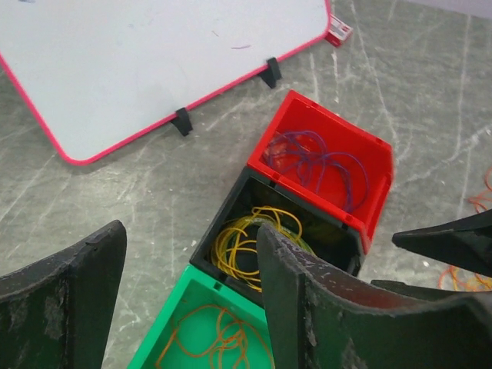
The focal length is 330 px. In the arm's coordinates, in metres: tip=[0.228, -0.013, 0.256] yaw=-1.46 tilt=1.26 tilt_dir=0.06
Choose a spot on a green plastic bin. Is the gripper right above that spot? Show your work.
Green plastic bin: at (201, 330)
Going straight down, the gripper lands at: (164, 278)
Offset right in the picture ≈ 0.043 m
Offset up in the picture ≈ -0.056 m
Picture right, in the arm's axes = (cos(yaw), sin(yaw)) = (cos(-1.46), sin(-1.46)) = (0.111, -0.994)
Picture up, in the arm's axes = (-sin(yaw), cos(yaw)) = (0.994, 0.111)
Move = offset right · picture right + offset up · picture up = 0.043 · (0.111, -0.994) + (-0.056) · (0.994, 0.111) = (-0.051, -0.049) m
Goal = tip + move = (0.228, -0.013) + (-0.051, -0.049) = (0.177, -0.062) m
Length of the move = √((-0.051)² + (-0.049)²) = 0.071 m
Lined up (within 0.02 m)? 0.071 ≥ 0.02, so no
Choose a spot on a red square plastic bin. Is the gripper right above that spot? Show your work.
Red square plastic bin: at (304, 117)
Going straight down, the gripper lands at: (164, 278)
Offset right in the picture ≈ 0.159 m
Offset up in the picture ≈ 0.192 m
Picture right, in the arm's axes = (cos(yaw), sin(yaw)) = (cos(-1.46), sin(-1.46)) = (0.111, -0.994)
Picture up, in the arm's axes = (-sin(yaw), cos(yaw)) = (0.994, 0.111)
Move = offset right · picture right + offset up · picture up = 0.159 · (0.111, -0.994) + 0.192 · (0.994, 0.111) = (0.208, -0.137) m
Goal = tip + move = (0.228, -0.013) + (0.208, -0.137) = (0.436, -0.150) m
Length of the move = √(0.208² + (-0.137)²) = 0.249 m
Lined up (within 0.02 m)? 0.249 ≥ 0.02, so no
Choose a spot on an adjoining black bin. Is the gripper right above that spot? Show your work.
Adjoining black bin: at (333, 240)
Going straight down, the gripper lands at: (164, 278)
Offset right in the picture ≈ 0.185 m
Offset up in the picture ≈ 0.041 m
Picture right, in the arm's axes = (cos(yaw), sin(yaw)) = (cos(-1.46), sin(-1.46)) = (0.111, -0.994)
Picture up, in the arm's axes = (-sin(yaw), cos(yaw)) = (0.994, 0.111)
Move = offset right · picture right + offset up · picture up = 0.185 · (0.111, -0.994) + 0.041 · (0.994, 0.111) = (0.061, -0.179) m
Goal = tip + move = (0.228, -0.013) + (0.061, -0.179) = (0.289, -0.192) m
Length of the move = √(0.061² + (-0.179)²) = 0.189 m
Lined up (within 0.02 m)? 0.189 ≥ 0.02, so no
